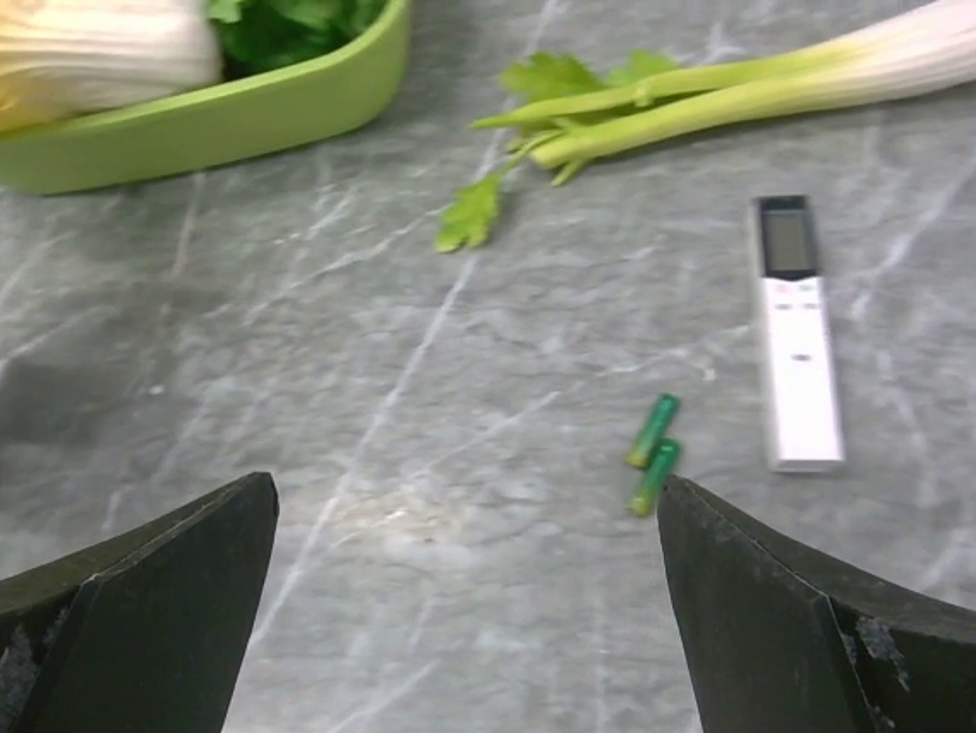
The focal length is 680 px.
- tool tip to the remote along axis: 5.9in
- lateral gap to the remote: right: 6.4in
